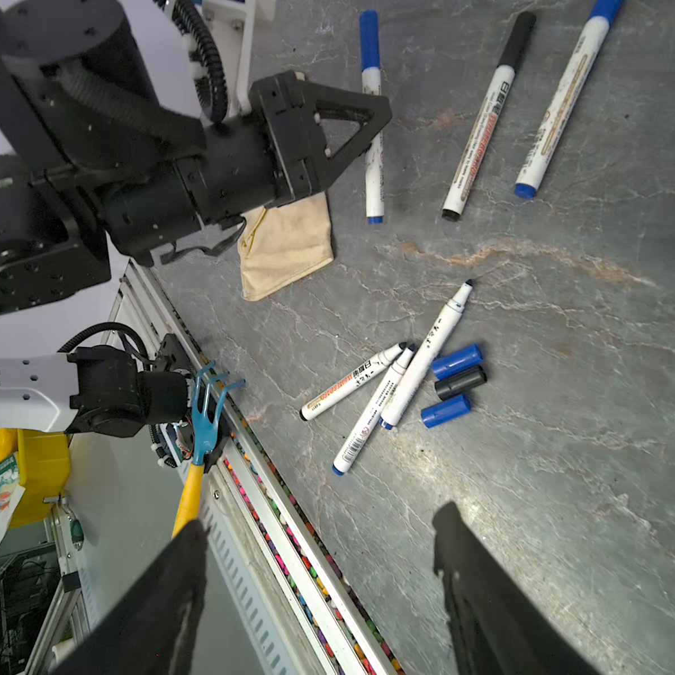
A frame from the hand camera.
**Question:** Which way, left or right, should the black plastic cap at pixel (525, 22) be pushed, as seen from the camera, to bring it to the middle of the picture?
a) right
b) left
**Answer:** b) left

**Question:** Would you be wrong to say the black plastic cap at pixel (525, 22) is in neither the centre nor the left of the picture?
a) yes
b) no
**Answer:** b) no

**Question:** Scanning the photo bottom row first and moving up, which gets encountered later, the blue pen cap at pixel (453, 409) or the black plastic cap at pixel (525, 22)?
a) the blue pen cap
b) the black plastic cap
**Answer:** b) the black plastic cap

